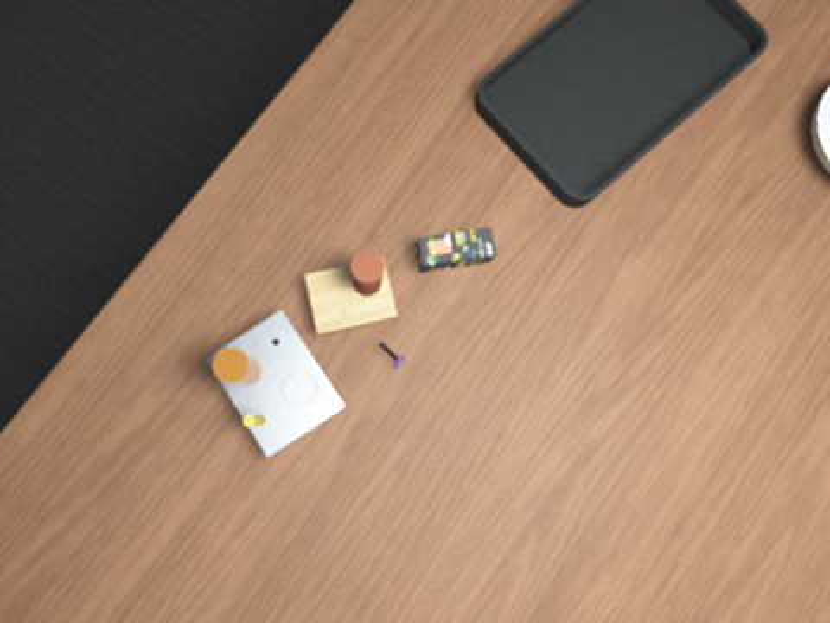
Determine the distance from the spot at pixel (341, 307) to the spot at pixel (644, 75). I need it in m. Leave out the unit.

0.358

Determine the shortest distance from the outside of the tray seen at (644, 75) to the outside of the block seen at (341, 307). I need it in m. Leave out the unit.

0.159

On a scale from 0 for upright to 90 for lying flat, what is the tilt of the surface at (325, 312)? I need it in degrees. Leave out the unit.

90

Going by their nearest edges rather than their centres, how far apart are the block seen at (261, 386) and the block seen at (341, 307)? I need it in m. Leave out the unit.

0.014

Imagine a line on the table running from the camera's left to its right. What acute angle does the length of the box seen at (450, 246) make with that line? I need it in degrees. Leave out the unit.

10

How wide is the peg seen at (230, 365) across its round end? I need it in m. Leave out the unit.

0.026

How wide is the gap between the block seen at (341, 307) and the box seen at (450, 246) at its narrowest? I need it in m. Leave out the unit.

0.030

